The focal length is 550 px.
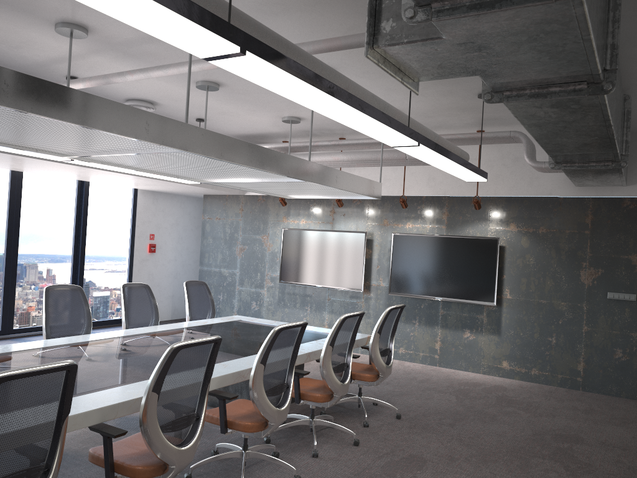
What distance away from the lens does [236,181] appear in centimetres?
562

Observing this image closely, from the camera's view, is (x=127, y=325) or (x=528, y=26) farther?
(x=127, y=325)

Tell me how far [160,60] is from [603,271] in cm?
591

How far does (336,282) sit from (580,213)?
147 inches

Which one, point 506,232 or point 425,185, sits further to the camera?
point 425,185

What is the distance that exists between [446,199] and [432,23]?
6.04 meters

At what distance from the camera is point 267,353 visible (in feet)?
12.2

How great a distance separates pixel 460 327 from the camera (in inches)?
316

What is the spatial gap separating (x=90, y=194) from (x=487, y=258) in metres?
6.64

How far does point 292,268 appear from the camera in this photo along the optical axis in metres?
9.41

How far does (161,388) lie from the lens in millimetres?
2912

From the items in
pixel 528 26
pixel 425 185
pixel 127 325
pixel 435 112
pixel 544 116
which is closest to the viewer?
pixel 528 26

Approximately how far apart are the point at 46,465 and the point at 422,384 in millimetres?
5333

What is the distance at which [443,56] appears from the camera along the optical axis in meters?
2.73

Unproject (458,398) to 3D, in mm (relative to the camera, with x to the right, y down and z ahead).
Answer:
(1639, 1872, 6472)

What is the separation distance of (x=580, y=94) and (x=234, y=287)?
26.0ft

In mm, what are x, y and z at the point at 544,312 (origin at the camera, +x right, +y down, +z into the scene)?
(3058, 997, 7461)

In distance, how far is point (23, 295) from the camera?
340 inches

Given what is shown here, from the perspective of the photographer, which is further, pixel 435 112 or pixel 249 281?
pixel 249 281

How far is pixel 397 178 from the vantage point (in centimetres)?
863

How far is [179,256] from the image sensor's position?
11.4 meters

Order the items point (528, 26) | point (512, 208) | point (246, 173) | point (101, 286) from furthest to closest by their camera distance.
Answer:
point (101, 286)
point (512, 208)
point (246, 173)
point (528, 26)

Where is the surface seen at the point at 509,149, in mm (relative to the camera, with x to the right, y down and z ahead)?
(2689, -1259, 7781)
